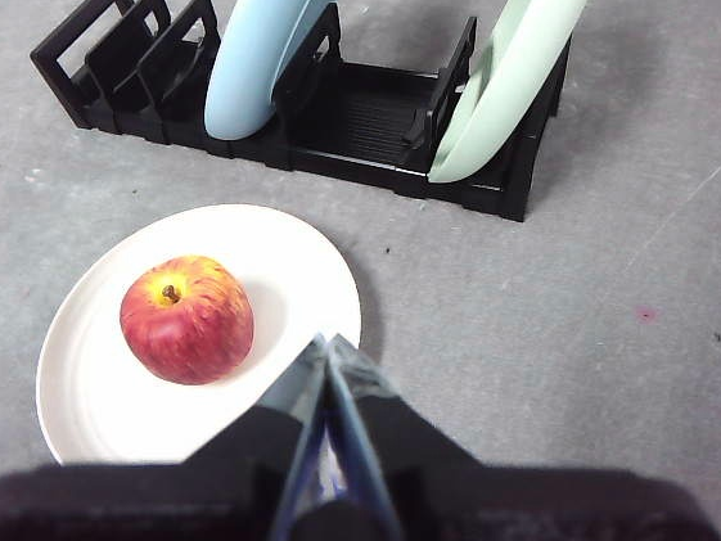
Operator: Which side of the photo is the red apple on, right or left?
Robot: Left
Operator: To push the cream yellow plate seen at (113,360) off the farther of the photo's left and right edges, which side of it do I poke, left or right?
Robot: Left
